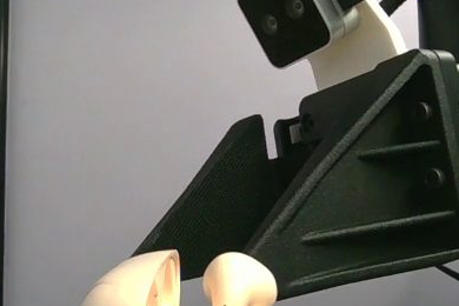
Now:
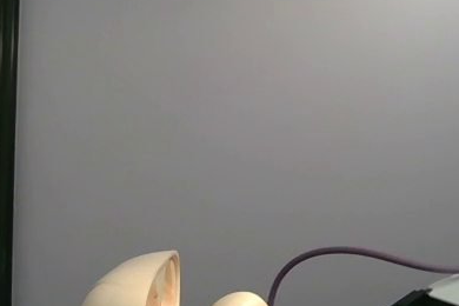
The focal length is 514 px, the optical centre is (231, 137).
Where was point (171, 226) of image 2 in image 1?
hidden
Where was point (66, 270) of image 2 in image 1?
[61, 288]
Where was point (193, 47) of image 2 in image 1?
[193, 56]
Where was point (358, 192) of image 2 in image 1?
hidden
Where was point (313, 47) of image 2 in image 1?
hidden
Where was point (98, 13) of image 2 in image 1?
[93, 20]
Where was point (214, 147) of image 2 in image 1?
hidden
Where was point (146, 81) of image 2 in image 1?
[144, 92]
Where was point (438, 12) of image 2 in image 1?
hidden
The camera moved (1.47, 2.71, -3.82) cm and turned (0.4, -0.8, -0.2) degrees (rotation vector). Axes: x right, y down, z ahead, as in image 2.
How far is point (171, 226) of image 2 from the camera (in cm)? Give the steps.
Same point in image 1: hidden, so can't triangulate
Estimated depth ≈ 85.7 cm
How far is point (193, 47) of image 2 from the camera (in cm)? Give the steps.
Same point in image 1: (193, 56)
Lens distortion: small
Corrected for the turn = (193, 56) rotated by (-0.4, 0.8, 0.2) degrees = (201, 60)
Parallax in y = 60 - 47 = 13 px
Pixels from centre = 60 - 137 = -77 px
Depth = (focal length × move down - pixels from centre × move ahead) / parallax = (514 × 2.71 - (-77) × (-3.82)) / 13 = (1392.94 - 294.14) / 13 = 1098.8 / 13 = 84.5 cm
